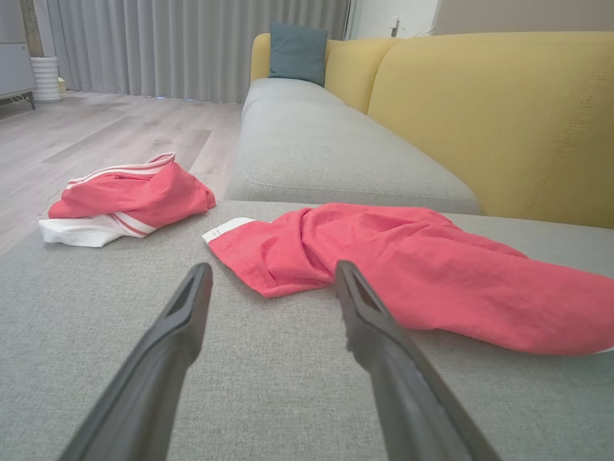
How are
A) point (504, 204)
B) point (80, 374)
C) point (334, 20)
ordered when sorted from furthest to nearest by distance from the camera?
point (334, 20) > point (504, 204) > point (80, 374)

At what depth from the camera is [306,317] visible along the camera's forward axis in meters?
0.26

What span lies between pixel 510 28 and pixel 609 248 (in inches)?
43.12

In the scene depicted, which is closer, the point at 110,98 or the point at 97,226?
the point at 97,226

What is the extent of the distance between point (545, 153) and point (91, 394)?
805 millimetres

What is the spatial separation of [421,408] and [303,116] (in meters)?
1.15

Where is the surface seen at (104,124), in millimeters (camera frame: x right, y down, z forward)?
(-1454, -769, 2114)

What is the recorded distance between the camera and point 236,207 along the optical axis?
44.9 cm

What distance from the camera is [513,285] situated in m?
0.25

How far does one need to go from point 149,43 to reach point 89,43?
0.63m

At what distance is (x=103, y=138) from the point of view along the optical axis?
1849mm

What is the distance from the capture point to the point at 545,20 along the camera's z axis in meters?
1.05

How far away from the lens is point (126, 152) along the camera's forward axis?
167.7cm

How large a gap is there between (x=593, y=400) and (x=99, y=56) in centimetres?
421.5

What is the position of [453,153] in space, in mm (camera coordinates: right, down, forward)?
(398, -210, 906)

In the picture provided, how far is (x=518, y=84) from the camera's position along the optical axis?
0.72 meters

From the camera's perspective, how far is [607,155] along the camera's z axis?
2.044 ft

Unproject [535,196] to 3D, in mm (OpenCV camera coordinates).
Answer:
(463, -69, 682)

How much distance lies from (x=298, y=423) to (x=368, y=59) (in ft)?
5.96

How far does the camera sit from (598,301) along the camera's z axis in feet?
0.80

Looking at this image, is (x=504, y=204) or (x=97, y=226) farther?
(x=504, y=204)

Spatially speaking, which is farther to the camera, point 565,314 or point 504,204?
point 504,204

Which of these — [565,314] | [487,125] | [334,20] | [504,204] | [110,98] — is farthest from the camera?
[334,20]
